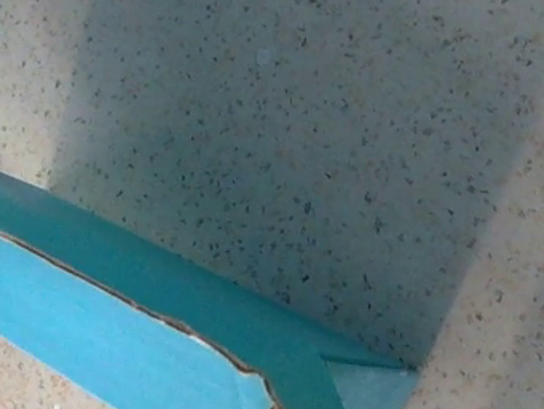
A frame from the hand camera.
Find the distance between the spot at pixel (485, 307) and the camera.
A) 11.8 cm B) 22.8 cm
B

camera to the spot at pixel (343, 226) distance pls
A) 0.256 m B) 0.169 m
A

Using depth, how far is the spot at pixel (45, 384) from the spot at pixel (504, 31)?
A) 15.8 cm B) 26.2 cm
B

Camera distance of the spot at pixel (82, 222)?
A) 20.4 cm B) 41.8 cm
A

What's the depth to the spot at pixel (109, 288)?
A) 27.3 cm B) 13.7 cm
B

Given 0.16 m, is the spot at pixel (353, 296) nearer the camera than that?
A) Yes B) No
B

